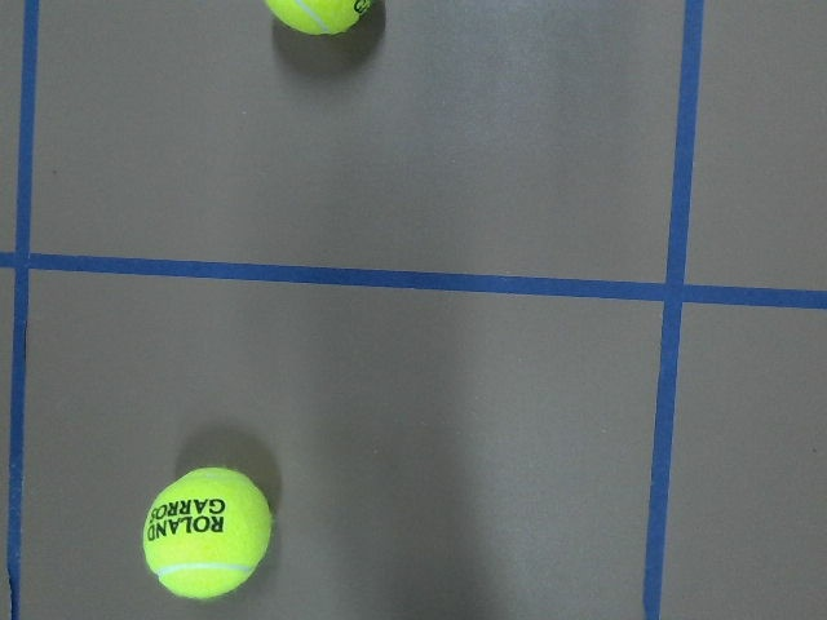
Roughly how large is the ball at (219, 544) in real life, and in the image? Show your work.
Physical size ≈ 6.7 cm
Edge pixels: (164, 489), (249, 575)
Size in pixels = √((249 − 164)² + (575 − 489)²) = 121 px
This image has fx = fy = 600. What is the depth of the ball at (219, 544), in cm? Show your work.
Distance from the camera = focal length × physical size / size in pixels = 600 × 6.7 / 121 = 33.2 cm
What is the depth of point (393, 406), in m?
0.360
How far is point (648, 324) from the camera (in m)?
0.341
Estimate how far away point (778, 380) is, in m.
0.334
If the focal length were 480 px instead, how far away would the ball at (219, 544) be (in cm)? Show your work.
Distance from the camera = focal length × physical size / size in pixels = 480 × 6.7 / 121 = 26.6 cm
